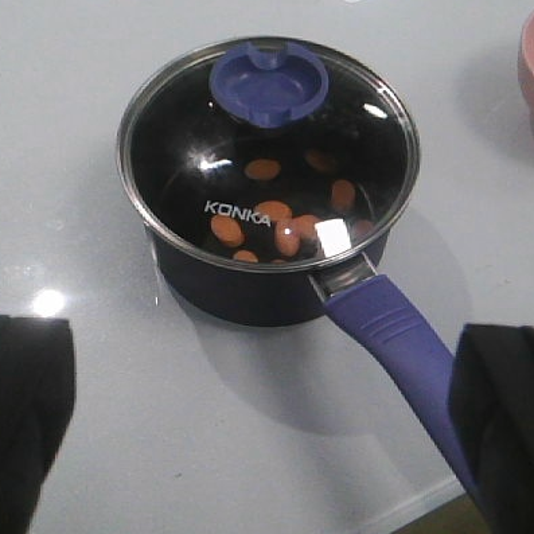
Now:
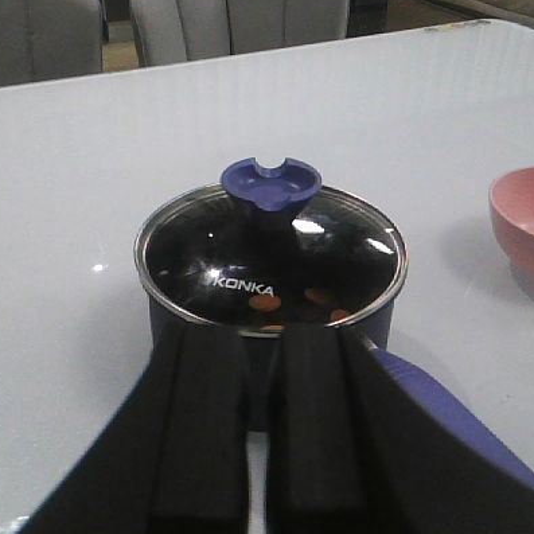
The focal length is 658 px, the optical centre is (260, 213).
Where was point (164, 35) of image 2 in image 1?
out of view
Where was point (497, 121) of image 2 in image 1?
out of view
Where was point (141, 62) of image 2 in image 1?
out of view
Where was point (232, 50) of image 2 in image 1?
out of view
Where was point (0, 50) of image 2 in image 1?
out of view
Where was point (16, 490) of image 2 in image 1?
hidden
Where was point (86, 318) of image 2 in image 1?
[74, 185]
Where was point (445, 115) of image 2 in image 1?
out of view
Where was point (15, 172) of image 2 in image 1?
out of view
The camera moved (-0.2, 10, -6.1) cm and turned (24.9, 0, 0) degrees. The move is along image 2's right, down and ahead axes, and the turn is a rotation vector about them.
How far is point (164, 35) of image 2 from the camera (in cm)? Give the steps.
In image 1: out of view, so can't triangulate
Depth ≈ 132.2 cm
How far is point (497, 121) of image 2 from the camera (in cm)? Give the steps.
In image 1: out of view, so can't triangulate
Depth ≈ 80.1 cm
